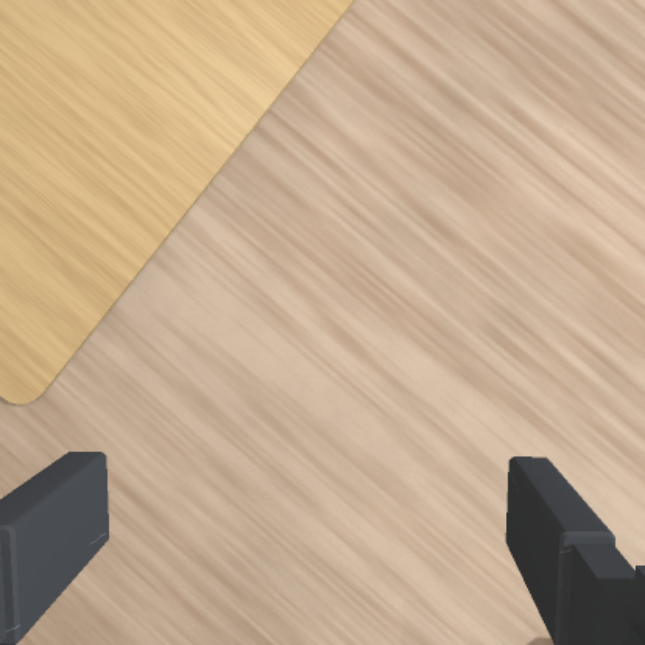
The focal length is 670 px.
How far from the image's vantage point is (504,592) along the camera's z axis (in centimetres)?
26.7

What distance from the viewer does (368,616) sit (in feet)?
0.909

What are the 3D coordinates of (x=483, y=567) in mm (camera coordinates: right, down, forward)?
(66, 100, 268)

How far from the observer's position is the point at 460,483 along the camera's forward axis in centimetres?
26.9

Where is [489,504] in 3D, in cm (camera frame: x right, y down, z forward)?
(6.8, 7.4, 26.7)

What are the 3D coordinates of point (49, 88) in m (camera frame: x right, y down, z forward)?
(-0.116, -0.100, 0.293)

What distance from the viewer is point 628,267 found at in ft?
0.841

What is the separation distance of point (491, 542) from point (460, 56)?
197 mm

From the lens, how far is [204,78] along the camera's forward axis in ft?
0.923

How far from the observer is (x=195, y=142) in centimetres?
28.3

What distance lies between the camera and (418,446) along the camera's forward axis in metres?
0.272

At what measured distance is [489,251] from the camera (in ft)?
0.870

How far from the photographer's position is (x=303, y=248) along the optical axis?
278 millimetres
